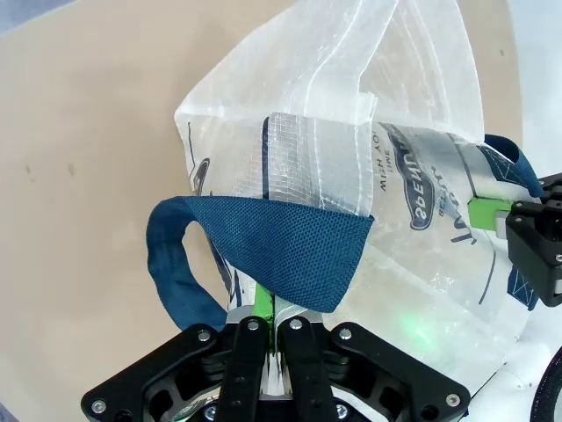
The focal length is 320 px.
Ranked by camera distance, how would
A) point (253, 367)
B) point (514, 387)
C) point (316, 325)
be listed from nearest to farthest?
point (253, 367), point (316, 325), point (514, 387)

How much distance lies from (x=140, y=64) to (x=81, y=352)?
38.8cm

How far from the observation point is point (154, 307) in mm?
383

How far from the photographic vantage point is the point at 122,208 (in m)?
0.335

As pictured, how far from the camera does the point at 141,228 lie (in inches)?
13.78

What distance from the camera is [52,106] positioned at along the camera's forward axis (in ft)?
0.895

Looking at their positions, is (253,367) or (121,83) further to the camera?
(121,83)

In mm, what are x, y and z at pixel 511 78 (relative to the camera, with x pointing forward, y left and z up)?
(496, -482, 285)

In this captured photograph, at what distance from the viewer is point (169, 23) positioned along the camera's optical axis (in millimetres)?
292

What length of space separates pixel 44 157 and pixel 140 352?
290 millimetres

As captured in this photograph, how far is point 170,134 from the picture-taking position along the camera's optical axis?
1.087 ft

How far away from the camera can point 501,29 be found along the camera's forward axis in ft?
1.484

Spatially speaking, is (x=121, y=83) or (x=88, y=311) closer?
(x=121, y=83)

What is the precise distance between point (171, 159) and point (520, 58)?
0.714 m

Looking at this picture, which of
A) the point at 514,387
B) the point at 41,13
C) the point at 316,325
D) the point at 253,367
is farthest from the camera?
the point at 514,387

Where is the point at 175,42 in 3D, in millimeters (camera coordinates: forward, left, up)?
(302, 116, 190)

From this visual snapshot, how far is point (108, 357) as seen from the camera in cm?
38.0

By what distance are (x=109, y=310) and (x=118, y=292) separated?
3.2cm

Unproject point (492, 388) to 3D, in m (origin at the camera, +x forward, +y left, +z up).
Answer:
(0.464, -0.418, -0.342)

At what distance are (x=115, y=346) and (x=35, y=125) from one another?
0.308 m

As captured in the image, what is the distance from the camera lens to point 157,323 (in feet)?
1.287

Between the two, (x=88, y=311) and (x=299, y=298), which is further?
(x=88, y=311)

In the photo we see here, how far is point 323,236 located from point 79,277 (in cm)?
35.2
